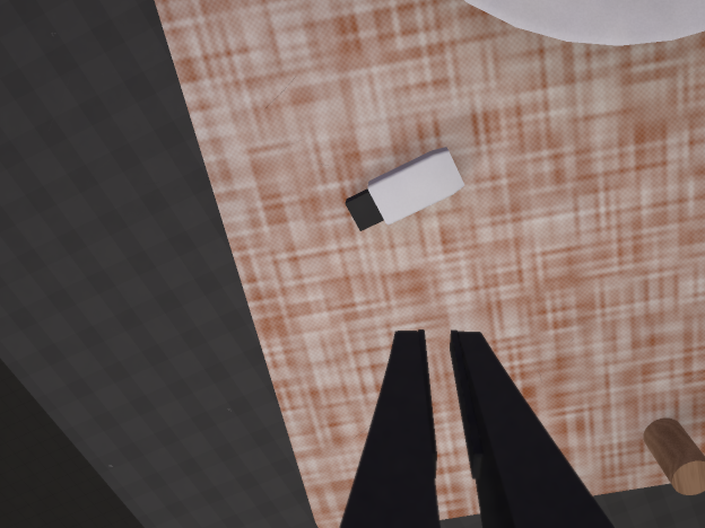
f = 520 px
Compute the lateral displacement of the cylinder from the center of the fingertips.
0.122m right.
Quick one: is the surface at (278, 304) leftward of the tool tip?
Yep.
Along the gripper's own up/down axis, how far is the cylinder from the gripper's pointing line?
0.125m down.
Determine the axial distance between the fingertips and the cylinder.
0.093m.
From the tips of the fingers, how far is it to the plug?
0.109m.
